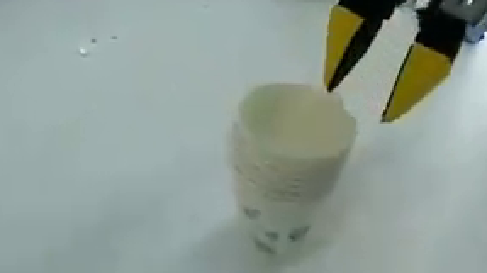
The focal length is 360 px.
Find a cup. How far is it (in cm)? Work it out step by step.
Location: (292, 133)
Endpoints: (249, 229), (313, 87)
Apparent size = √((313 - 249)² + (229 - 87)²) = 156 px
Physical size ≈ 10.5 cm
Distance = focal length · physical size / apparent size = 360 · 10.5 / 156 = 24.2 cm
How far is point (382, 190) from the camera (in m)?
0.343
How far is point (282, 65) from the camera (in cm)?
49.4
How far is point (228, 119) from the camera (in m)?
0.391
